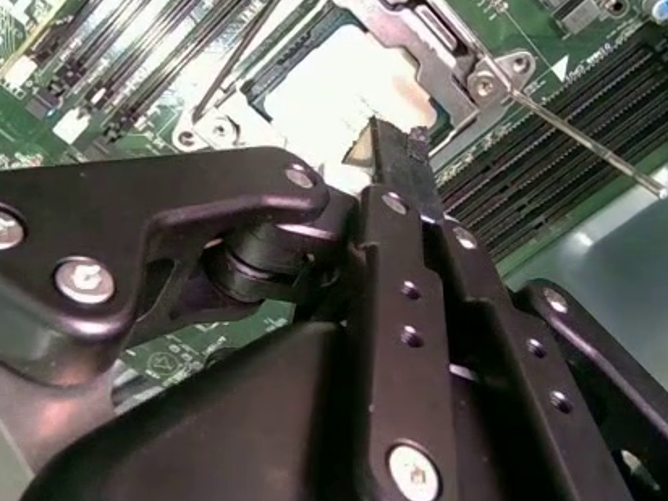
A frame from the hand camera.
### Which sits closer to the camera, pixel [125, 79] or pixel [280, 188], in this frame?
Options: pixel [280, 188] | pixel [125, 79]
pixel [280, 188]

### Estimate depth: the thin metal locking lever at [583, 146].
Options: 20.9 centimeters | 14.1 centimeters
20.9 centimeters

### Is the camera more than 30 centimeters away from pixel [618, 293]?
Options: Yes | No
No

